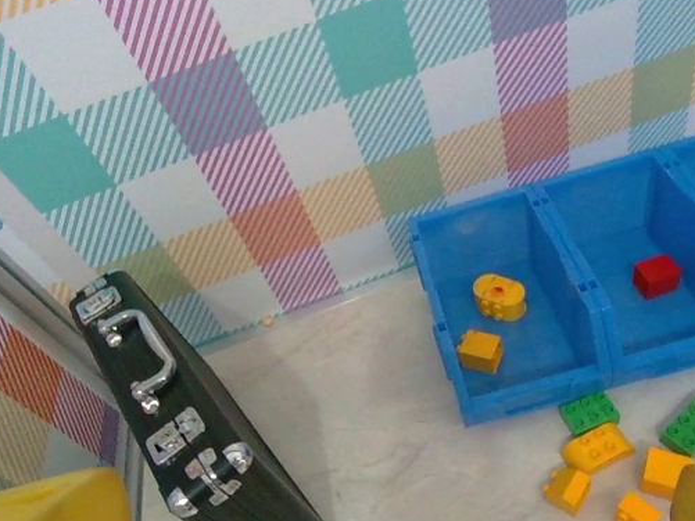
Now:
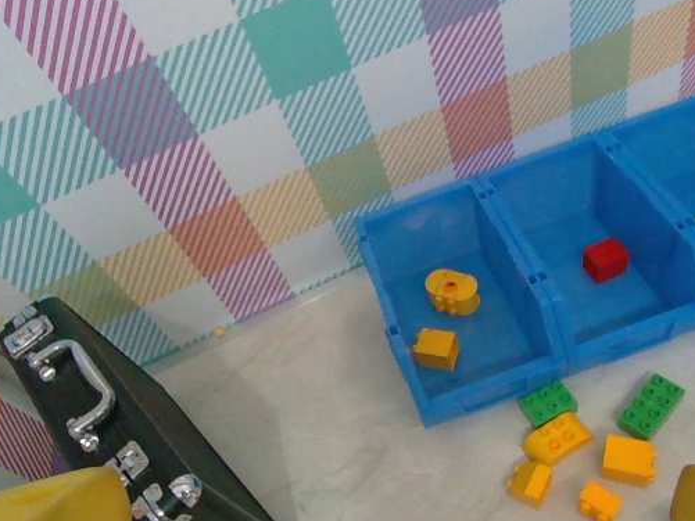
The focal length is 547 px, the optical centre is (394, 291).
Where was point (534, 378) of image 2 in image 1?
[578, 386]
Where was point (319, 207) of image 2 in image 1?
[374, 206]
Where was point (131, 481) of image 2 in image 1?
[187, 444]
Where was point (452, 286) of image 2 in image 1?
[500, 291]
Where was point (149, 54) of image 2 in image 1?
[230, 48]
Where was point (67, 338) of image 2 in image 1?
[134, 308]
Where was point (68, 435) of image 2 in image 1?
[131, 397]
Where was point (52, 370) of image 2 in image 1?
[118, 337]
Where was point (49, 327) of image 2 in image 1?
[117, 298]
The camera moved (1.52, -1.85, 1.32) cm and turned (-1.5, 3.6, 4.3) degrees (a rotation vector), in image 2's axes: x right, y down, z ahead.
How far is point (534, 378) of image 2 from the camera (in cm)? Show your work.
Match in image 1: (578, 386)
Lens distortion: small
Corrected for the turn = (578, 386) rotated by (1.5, -3.6, -4.3) degrees = (546, 357)
Disparity in y = 357 - 378 = -21 px
Pixels from centre = 357 - 291 = 66 px
Depth = (focal length * move down - pixels from centre * move ahead) / disparity = (547 * (-1.85) - 66 * 1.32) / (-21) = (-1011.95 - 87.12) / (-21) = -1099.07 / (-21) = 52.3 cm
